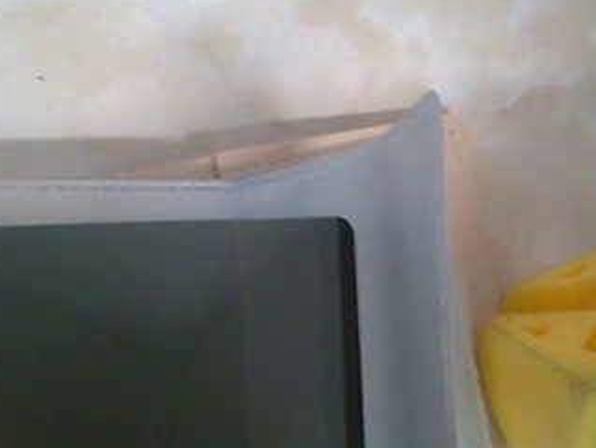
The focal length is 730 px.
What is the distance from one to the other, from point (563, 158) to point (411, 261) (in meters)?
0.06

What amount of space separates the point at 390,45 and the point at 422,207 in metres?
0.03

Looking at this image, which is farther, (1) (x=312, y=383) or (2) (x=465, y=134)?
(2) (x=465, y=134)

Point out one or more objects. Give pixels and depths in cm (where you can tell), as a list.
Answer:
- dark grey credit card (166, 439): 10.5 cm
- clear plastic sleeve (405, 309)

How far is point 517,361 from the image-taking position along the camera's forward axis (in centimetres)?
12.7

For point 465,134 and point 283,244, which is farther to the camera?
point 465,134

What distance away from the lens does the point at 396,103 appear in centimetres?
14.3

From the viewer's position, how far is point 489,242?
0.15m

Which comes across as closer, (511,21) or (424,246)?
(424,246)

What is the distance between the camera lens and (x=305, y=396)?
0.390ft

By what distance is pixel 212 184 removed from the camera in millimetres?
119

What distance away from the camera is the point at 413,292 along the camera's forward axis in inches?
5.26

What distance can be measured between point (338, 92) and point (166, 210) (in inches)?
1.65

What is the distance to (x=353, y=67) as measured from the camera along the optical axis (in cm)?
13.8

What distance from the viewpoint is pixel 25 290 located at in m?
0.10

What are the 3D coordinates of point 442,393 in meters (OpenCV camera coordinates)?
(0.027, 0.031, 0.133)

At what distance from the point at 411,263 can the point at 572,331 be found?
0.099ft

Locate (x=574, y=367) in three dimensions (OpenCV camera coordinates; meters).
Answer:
(0.043, 0.022, 0.113)
